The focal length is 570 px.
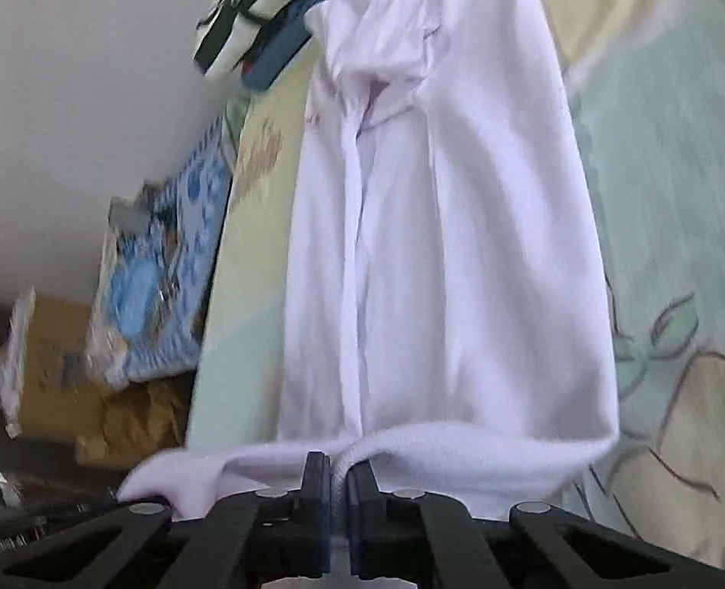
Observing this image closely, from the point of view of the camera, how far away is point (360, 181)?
1.269ft

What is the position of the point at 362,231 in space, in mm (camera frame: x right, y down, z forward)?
(0, -41, 366)

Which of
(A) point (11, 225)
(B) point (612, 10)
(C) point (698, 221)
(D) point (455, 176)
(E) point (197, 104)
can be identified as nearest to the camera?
(C) point (698, 221)

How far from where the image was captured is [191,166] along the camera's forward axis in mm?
959

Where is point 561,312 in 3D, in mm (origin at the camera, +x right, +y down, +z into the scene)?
(77, 6, 210)

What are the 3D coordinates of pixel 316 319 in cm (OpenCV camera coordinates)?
(-3.1, 1.6, 37.7)

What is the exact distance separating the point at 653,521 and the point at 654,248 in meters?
0.10

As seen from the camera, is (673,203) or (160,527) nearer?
(160,527)

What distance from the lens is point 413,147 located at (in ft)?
1.14

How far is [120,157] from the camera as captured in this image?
1.15 m

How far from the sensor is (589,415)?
0.19 metres

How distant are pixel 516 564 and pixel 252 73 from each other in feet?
2.22

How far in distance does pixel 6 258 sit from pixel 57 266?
181mm

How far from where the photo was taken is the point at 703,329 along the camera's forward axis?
167 millimetres

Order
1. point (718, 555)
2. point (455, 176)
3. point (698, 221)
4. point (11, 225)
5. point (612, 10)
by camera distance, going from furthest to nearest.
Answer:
point (11, 225)
point (455, 176)
point (612, 10)
point (698, 221)
point (718, 555)

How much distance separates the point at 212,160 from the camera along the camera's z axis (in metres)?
0.87

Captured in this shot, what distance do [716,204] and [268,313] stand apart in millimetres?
367

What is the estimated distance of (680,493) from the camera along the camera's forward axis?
15.6cm

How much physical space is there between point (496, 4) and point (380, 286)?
0.19 meters

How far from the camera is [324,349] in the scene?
35.5 centimetres

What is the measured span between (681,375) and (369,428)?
17.1cm

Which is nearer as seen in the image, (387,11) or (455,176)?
(455,176)

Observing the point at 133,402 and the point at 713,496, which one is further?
the point at 133,402
